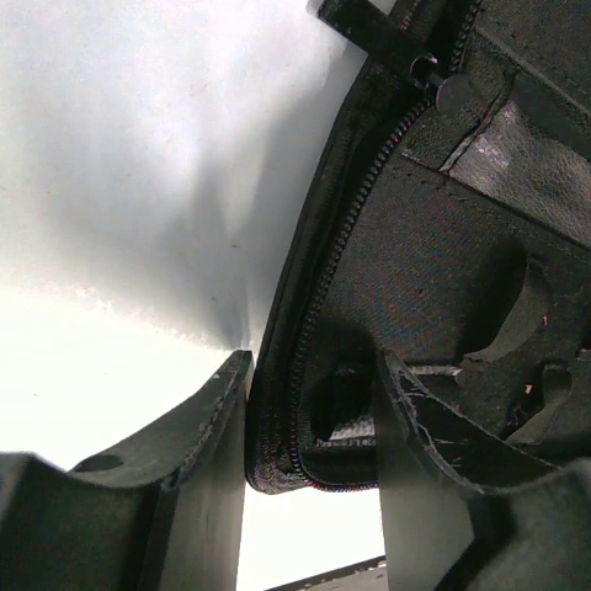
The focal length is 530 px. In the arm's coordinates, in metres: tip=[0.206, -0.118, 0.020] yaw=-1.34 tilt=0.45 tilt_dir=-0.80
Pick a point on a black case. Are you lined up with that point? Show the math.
Black case: at (534, 239)
Spot straight below the gripper: (317, 364)
Gap right in the picture ≈ 0.070 m
Gap up in the picture ≈ 0.025 m
Picture right, in the arm's axes = (cos(yaw), sin(yaw)) = (cos(-1.34), sin(-1.34)) = (0.229, -0.973)
Picture up, in the arm's axes = (-sin(yaw), cos(yaw)) = (0.973, 0.229)
Move = gap right × picture right + gap up × picture up = 0.070 × (0.229, -0.973) + 0.025 × (0.973, 0.229) = (0.040, -0.062) m
New position = tip + move = (0.206, -0.118) + (0.040, -0.062) = (0.246, -0.180) m
Length of the move = √(0.040² + (-0.062)²) = 0.074 m
Lined up (within 0.02 m)? 0.074 ≥ 0.02, so no
